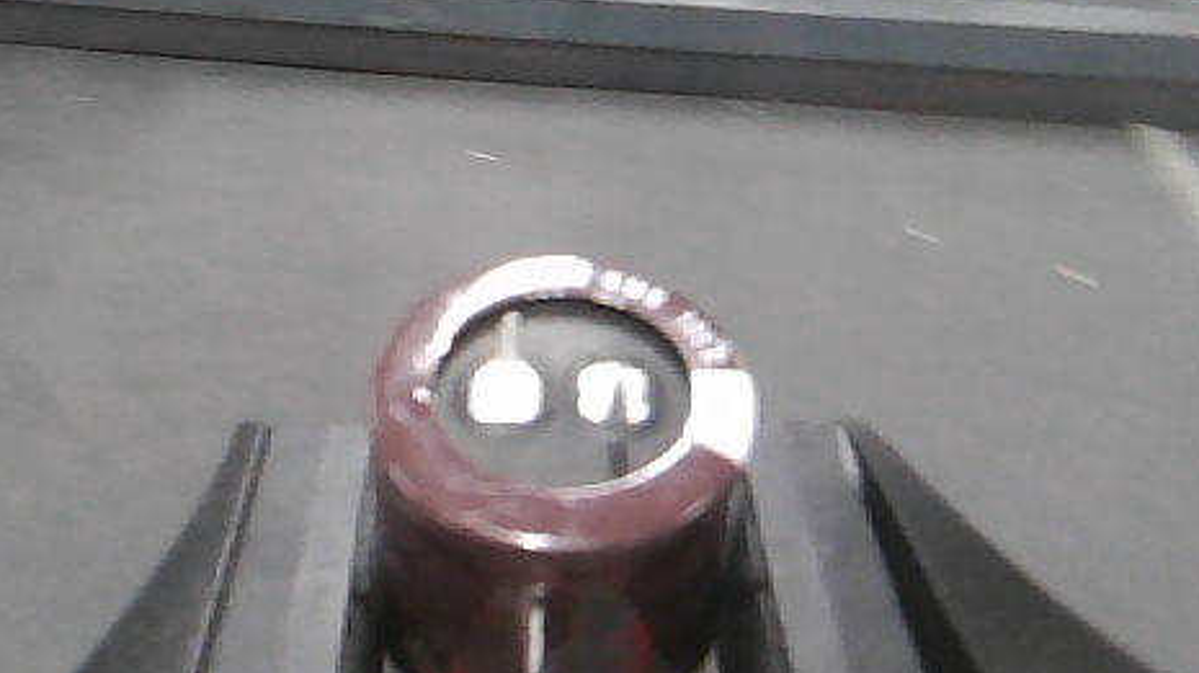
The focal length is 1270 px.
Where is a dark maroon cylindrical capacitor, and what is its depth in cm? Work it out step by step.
Position in the image: (547, 591)
Edge pixels: (380, 505), (721, 575)
Apparent size = √((721 − 380)² + (575 − 505)²) = 348 px
Physical size ≈ 2.8 cm
Depth = focal length × physical size ÷ apparent size = 1270 × 2.8 ÷ 348 = 10.2 cm
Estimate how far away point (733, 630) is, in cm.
9.7
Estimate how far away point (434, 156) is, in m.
0.897
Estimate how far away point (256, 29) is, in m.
1.000
